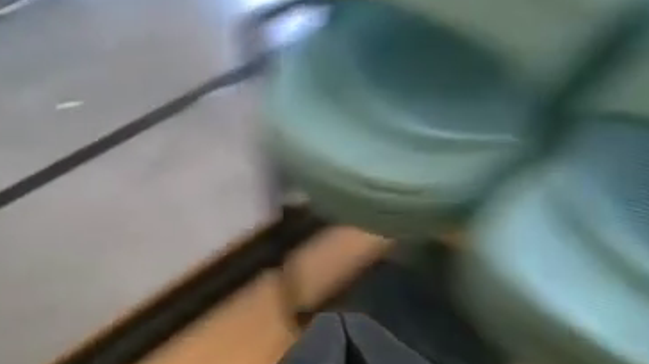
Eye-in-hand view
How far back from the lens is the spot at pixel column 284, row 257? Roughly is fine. 0.36 metres
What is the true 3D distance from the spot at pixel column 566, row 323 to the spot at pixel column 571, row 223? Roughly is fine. 0.04 metres
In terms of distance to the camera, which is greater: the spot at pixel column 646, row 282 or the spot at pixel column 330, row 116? the spot at pixel column 330, row 116
